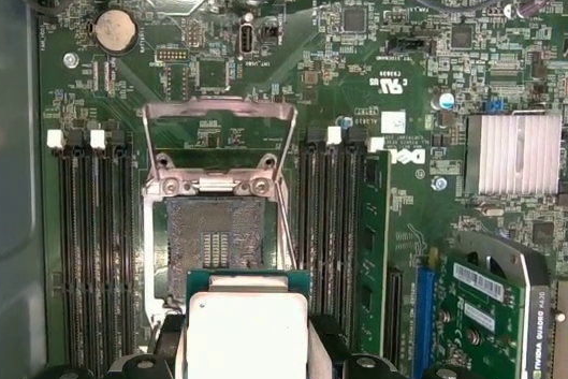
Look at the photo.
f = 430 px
The heatsink at 514,150 has a width of 4.9 cm.
Relative to the camera, the heatsink at 514,150 sits at a depth of 22.0 cm.
